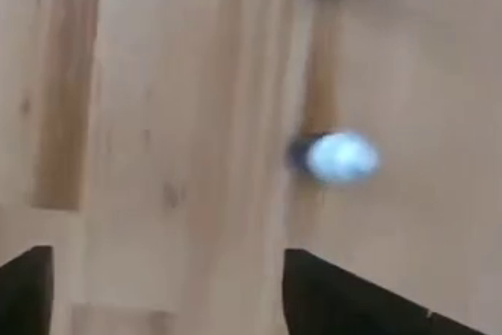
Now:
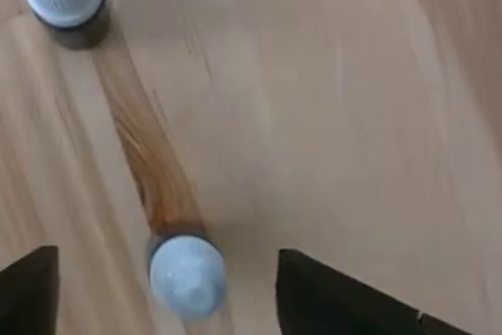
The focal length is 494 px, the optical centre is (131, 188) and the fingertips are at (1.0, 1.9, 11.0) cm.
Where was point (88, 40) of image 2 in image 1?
out of view
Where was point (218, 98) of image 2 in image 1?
[379, 74]
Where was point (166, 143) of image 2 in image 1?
[334, 88]
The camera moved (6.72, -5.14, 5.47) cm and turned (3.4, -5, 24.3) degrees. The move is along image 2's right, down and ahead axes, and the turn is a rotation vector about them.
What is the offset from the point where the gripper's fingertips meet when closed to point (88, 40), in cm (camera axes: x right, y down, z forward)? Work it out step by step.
Match in image 1: out of view, so can't triangulate
Depth ~ 13.3 cm
Right of the camera = (x - centre x) * depth / focal length = (88 - 131) * 13.3 / 494 = -1.2 cm
Down from the camera = (y - centre y) * depth / focal length = (40 - 188) * 13.3 / 494 = -4.0 cm
Offset = (right, down, depth) - fingertips = (-1.2, -4.0, 13.3) - (1.0, 1.9, 11.0) = (-2.2, -5.9, 2.3) cm
Is that point where the fingertips would close? no
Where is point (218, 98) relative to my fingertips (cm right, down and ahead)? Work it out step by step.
Match in image 1: (379, 74)
Lens distortion: small
Without the rotation = (379, 74) rotated by (-3.4, 5, -24.3) degrees = (363, -3)
Parallax in x = 363 - 218 = 145 px
Pixels from centre = 363 - 131 = 232 px
Depth = (focal length * move right - pixels from centre * move ahead) / parallax = (494 * 6.72 - 232 * 5.47) / 145 = (3319.68 - 1269.04) / 145 = 2050.64 / 145 = 14.1 cm
Right of the camera = (x - centre x) * depth / focal length = (218 - 131) * 14.1 / 494 = 2.5 cm
Down from the camera = (y - centre y) * depth / focal length = (98 - 188) * 14.1 / 494 = -2.6 cm
Offset = (right, down, depth) - fingertips = (2.5, -2.6, 14.1) - (1.0, 1.9, 11.0) = (1.5, -4.5, 3.1) cm
Is that point where the fingertips would close? no
